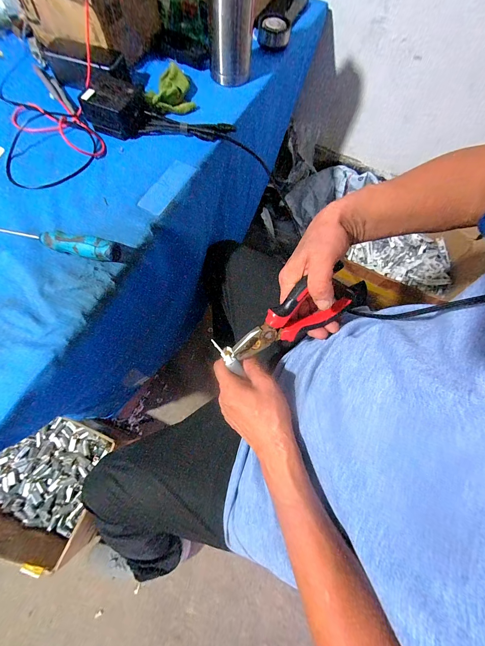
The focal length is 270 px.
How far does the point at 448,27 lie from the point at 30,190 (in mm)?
930

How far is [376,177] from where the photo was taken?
926 mm

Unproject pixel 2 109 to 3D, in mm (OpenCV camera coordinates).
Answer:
(-415, -369, 463)

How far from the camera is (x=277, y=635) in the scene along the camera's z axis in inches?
27.56

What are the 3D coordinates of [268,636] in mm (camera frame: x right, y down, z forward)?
(68, 820, 699)

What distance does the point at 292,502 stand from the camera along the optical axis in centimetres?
25.5

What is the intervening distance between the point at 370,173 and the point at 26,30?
955 mm

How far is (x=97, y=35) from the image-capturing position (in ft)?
1.52

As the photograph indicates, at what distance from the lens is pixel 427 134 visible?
2.583 ft

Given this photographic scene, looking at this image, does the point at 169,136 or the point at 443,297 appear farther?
the point at 443,297

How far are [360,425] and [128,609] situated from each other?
0.92 metres

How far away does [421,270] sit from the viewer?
924 mm

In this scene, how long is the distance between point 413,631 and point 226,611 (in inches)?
32.46

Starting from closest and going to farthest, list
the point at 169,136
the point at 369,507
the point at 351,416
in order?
the point at 369,507, the point at 351,416, the point at 169,136

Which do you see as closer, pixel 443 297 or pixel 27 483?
pixel 27 483

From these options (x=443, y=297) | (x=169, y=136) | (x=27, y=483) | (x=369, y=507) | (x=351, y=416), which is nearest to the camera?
(x=369, y=507)

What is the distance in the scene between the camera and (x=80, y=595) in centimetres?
72.5

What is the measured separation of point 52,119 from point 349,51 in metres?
0.76

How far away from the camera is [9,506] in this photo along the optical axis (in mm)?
736

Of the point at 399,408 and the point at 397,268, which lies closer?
the point at 399,408

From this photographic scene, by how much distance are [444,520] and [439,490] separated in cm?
1.7

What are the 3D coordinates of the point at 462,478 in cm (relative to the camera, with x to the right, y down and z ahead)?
(14.1, 10.0, 17.1)

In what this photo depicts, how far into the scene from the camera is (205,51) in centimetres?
54.8
